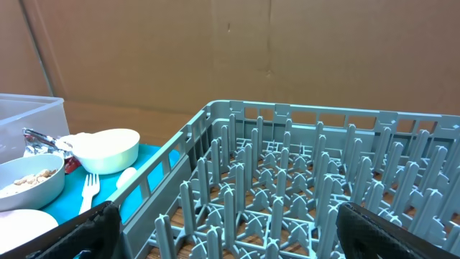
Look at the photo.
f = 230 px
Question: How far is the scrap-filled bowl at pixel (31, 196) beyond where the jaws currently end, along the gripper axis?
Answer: Around 7.4 in forward.

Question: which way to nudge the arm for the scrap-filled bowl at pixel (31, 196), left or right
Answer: The scrap-filled bowl at pixel (31, 196)? left.

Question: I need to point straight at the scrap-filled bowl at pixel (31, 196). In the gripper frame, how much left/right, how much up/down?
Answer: It's 11.2 in left and 6.1 in down.

